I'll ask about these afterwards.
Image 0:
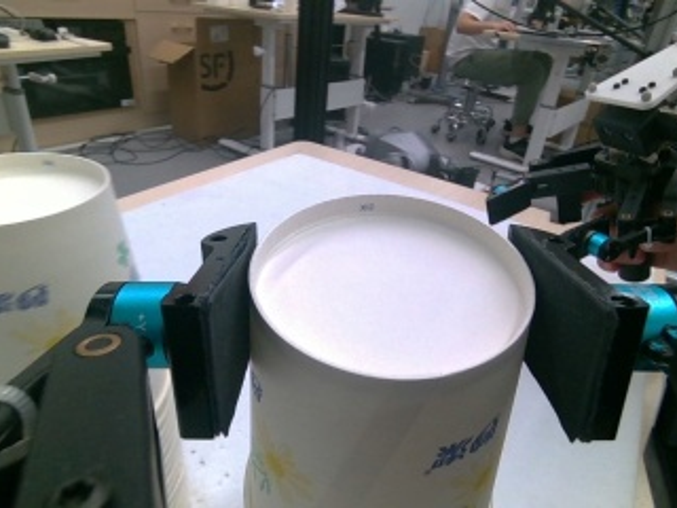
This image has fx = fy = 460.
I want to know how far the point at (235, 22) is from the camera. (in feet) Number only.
7.8
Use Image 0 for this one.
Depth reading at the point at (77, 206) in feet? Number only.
0.4
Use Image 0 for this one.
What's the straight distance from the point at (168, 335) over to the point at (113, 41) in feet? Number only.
9.2
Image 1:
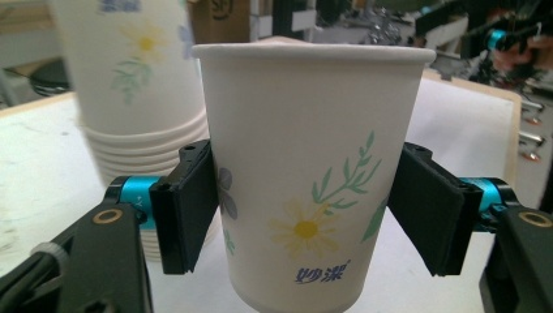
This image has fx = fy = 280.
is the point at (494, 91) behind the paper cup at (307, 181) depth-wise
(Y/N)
Y.
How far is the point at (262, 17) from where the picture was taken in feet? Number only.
7.1
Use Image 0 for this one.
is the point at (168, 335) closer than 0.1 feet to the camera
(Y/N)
N.
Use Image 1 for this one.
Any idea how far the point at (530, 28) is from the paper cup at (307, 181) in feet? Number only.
1.0
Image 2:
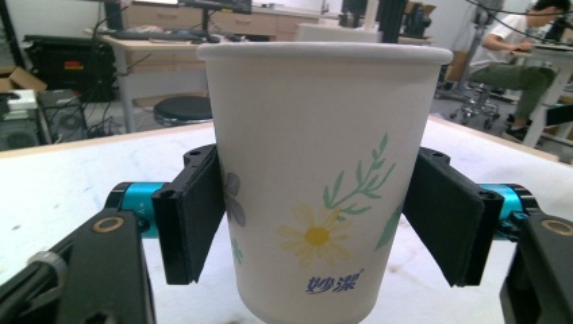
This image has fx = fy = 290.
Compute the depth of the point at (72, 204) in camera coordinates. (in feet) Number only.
0.9
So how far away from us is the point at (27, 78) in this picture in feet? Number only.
6.3
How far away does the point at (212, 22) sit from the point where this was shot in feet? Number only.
7.9
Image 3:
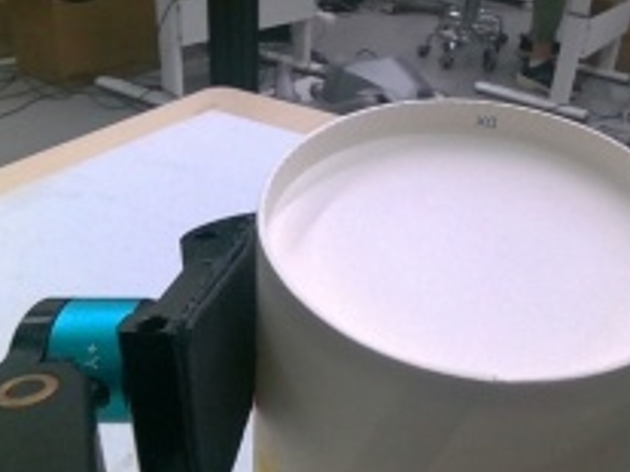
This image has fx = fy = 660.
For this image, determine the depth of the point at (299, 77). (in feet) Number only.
8.5
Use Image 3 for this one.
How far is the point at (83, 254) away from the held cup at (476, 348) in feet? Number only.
1.3
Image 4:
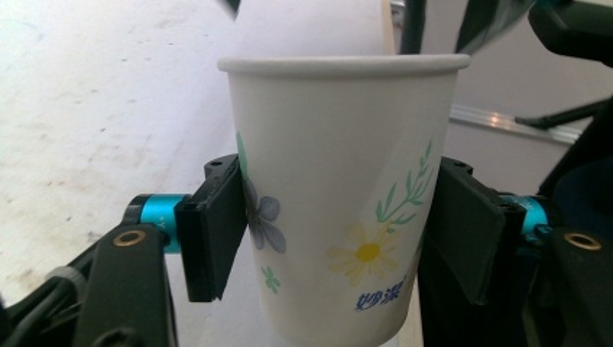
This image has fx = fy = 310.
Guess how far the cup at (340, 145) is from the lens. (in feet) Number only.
0.2
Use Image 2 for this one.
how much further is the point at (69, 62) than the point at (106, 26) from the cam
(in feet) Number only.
2.2
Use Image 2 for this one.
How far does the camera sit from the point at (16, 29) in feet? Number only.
6.8
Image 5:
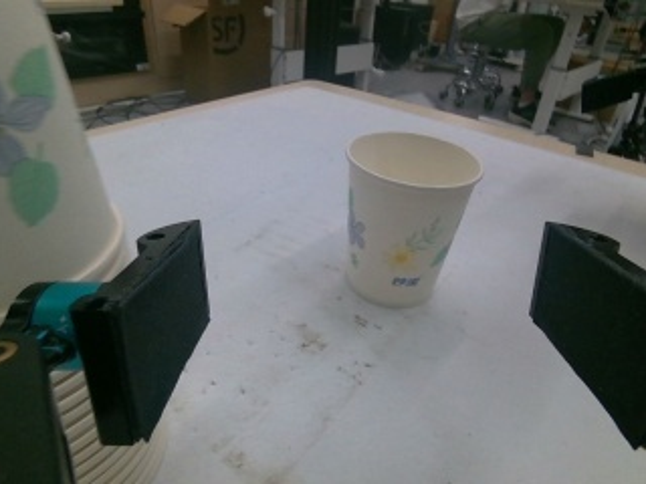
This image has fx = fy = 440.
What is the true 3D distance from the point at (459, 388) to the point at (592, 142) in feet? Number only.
9.3
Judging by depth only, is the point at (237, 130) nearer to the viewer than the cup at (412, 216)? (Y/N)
N.
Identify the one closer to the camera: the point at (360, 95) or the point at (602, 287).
point at (602, 287)
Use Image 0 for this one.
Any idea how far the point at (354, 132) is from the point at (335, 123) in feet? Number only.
0.6
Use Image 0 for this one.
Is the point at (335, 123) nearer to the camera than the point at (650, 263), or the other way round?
point at (650, 263)
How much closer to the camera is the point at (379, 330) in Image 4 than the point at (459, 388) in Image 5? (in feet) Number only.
0.4
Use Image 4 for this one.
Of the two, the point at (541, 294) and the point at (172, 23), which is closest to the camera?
point at (541, 294)
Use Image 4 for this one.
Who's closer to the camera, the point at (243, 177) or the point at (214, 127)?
point at (243, 177)
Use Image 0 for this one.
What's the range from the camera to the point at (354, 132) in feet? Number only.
9.6
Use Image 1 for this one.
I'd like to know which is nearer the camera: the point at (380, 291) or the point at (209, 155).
point at (209, 155)
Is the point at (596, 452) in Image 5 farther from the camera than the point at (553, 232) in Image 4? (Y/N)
Y.
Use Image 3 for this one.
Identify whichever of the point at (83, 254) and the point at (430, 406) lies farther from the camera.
point at (83, 254)
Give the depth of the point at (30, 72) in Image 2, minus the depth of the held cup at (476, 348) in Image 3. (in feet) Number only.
6.6
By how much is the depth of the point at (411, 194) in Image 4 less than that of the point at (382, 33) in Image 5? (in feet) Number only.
12.0
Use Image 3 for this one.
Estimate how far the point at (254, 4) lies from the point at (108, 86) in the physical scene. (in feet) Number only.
3.9
